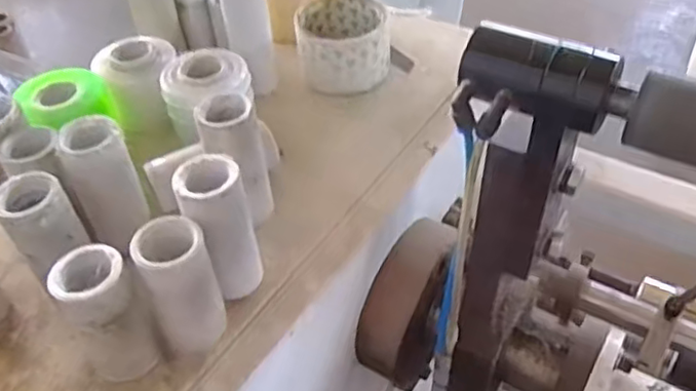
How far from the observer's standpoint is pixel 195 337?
0.40 meters

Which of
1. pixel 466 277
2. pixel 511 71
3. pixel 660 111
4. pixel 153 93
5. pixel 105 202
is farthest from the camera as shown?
pixel 153 93

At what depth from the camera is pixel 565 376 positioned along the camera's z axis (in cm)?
47.9

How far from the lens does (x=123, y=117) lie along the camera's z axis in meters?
0.58

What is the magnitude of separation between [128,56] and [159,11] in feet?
0.25

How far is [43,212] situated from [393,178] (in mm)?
254

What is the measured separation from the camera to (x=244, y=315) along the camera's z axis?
42.9 cm

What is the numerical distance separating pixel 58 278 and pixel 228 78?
9.20 inches

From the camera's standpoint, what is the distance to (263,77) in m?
0.61

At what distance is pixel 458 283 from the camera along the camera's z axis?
469 mm

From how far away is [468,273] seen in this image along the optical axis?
0.48 m

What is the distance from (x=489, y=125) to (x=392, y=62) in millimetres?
271

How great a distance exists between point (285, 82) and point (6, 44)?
241.3cm

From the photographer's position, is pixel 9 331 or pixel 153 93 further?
pixel 153 93

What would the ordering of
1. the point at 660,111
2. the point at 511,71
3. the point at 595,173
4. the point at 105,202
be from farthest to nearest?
the point at 595,173 > the point at 105,202 > the point at 511,71 > the point at 660,111

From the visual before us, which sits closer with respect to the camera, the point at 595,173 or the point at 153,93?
the point at 153,93

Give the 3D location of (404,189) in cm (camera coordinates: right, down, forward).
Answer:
(4.5, -0.5, 50.5)

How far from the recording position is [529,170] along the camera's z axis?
1.297 feet

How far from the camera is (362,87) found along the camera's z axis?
0.60m

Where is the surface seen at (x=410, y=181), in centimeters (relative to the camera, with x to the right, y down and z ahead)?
(4.9, -1.1, 50.9)

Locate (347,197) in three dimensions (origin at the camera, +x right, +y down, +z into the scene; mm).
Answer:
(0, 2, 503)

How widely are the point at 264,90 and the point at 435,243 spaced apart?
22.6 centimetres

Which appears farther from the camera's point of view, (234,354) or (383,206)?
(383,206)
